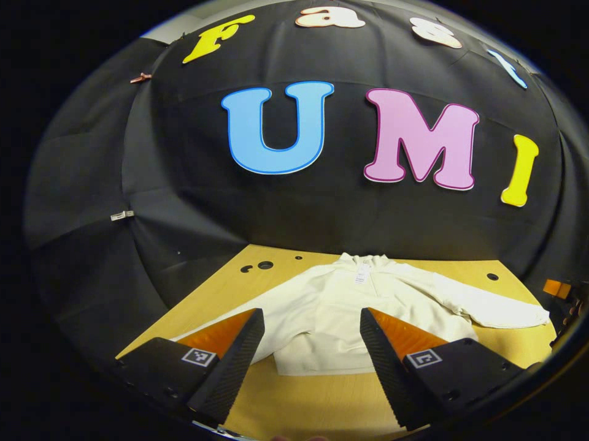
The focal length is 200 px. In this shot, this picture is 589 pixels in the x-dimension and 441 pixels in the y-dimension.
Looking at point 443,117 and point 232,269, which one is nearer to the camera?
point 443,117

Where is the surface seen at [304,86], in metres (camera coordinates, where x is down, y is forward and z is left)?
(-0.419, 0.419, -0.015)

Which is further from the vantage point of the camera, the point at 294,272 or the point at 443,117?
the point at 294,272

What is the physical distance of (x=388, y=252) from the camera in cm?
61.7

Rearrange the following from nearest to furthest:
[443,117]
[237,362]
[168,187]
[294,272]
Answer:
1. [237,362]
2. [443,117]
3. [294,272]
4. [168,187]

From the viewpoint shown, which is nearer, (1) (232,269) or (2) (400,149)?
(2) (400,149)

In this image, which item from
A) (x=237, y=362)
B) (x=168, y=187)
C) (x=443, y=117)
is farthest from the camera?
(x=168, y=187)

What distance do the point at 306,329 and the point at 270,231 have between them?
0.43 meters

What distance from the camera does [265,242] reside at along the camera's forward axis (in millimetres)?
746

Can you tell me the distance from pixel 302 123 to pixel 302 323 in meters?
0.56

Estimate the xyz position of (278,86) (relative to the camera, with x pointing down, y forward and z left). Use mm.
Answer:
(-434, 439, 58)

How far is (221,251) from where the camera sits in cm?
80.1

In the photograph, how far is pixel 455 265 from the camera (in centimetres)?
52.5

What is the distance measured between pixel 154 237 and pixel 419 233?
997 millimetres

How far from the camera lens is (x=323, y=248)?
2.258 ft

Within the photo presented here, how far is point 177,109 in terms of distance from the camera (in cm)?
54.7

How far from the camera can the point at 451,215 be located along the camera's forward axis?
0.47 m

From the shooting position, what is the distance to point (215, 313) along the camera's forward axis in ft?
1.35

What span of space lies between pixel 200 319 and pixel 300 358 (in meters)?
0.27

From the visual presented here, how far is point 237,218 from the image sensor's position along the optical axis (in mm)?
717

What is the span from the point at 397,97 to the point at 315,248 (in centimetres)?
62.0

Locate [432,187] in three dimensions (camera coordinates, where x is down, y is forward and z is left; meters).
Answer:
(-0.113, 0.454, -0.392)

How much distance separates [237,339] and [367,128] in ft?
1.78
